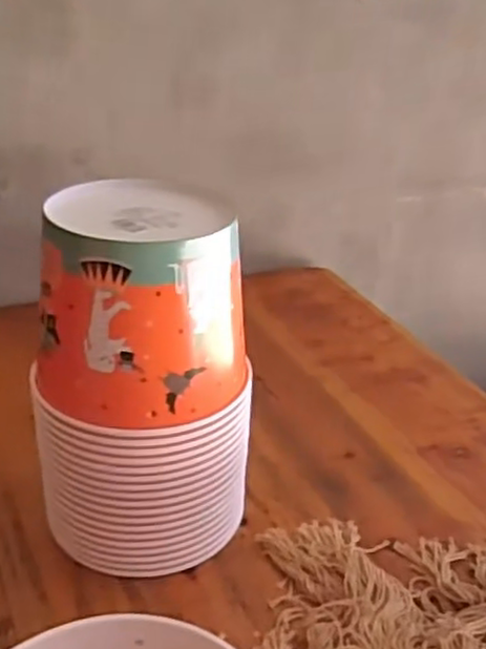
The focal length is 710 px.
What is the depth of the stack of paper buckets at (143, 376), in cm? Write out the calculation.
Edges: (140, 180), (140, 577)
True span ≈ 29.6 cm
Span in pixels = 577 - 180 = 397 px
Distance = focal length · true span / span in pixels = 710 · 29.6 / 397 = 52.9 cm
